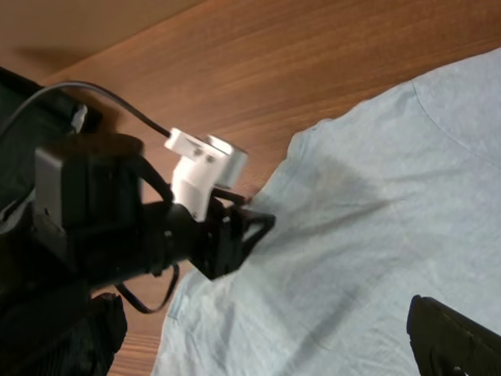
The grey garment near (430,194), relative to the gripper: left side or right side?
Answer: right
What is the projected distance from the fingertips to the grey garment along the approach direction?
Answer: about 23.5cm
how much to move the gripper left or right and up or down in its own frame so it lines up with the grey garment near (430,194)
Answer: right: 16.4cm / down: 7.7cm
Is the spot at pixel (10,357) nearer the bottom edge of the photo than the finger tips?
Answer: yes
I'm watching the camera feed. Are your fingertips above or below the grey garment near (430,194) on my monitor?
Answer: below
